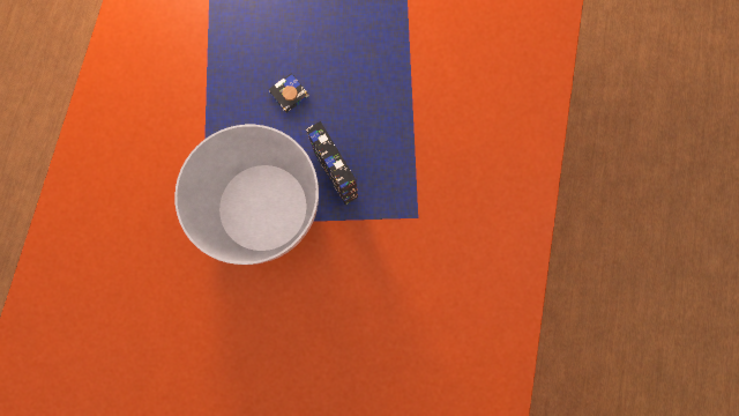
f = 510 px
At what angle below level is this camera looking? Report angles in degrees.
79
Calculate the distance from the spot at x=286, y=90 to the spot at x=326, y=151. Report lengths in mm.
238
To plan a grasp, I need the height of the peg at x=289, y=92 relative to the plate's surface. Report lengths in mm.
7
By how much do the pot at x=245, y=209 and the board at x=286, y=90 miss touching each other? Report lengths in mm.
102
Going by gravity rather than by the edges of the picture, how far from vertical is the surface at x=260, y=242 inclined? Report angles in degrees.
90
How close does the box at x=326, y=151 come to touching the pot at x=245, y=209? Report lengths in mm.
20
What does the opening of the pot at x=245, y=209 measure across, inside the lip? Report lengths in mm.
243
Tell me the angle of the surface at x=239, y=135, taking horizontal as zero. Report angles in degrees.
82
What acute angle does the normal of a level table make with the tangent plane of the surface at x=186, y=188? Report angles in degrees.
7
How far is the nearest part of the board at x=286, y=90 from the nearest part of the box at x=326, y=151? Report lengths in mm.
109
